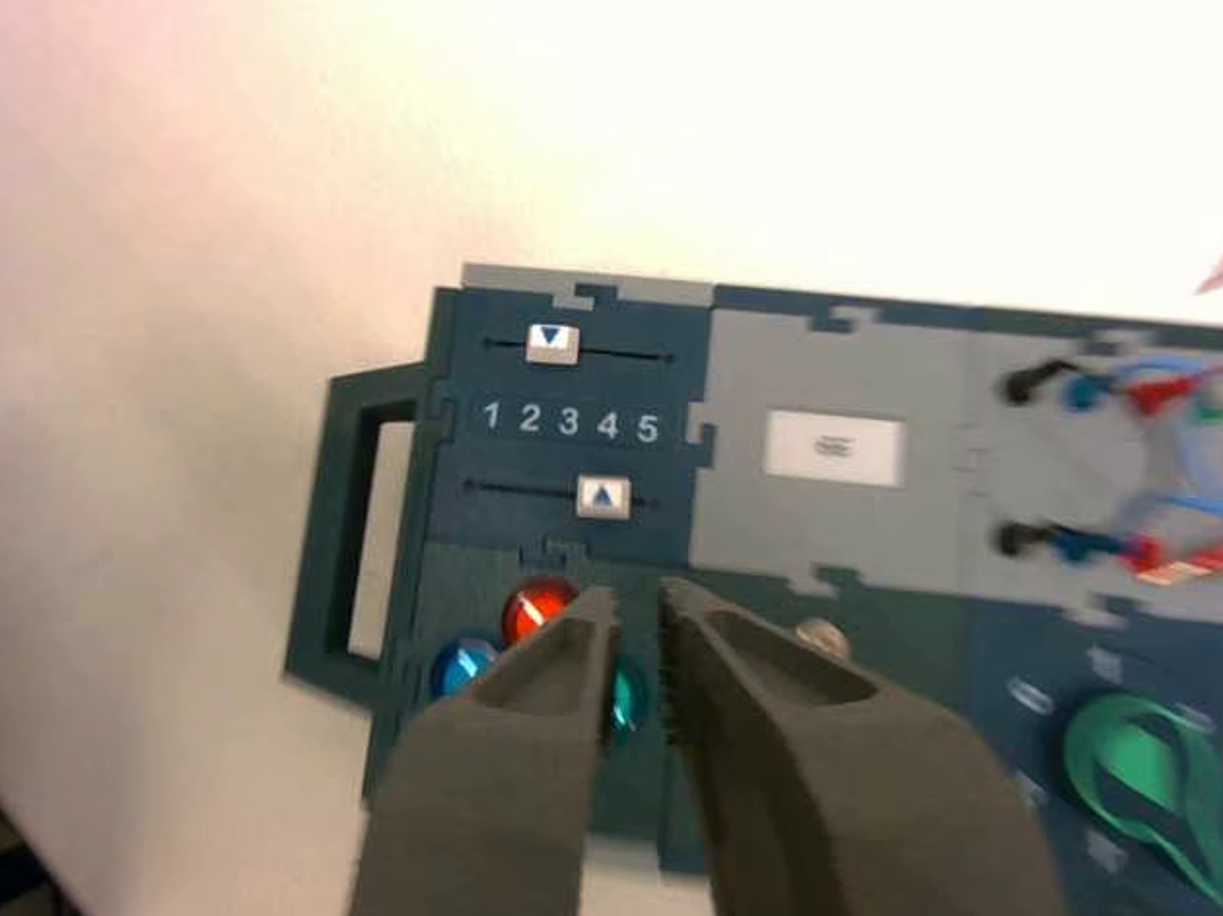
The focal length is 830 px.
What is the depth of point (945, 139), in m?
0.42
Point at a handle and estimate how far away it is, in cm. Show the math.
Position in the image: (374, 397)
Edges: (329, 691), (377, 370)
Apparent span = √((377 - 329)² + (691 - 370)²) = 325 px
True span ≈ 12.5 cm
Depth = focal length × true span / apparent span = 830 × 12.5 / 325 = 31.9 cm
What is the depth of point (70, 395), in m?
0.43
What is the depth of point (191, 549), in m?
0.41
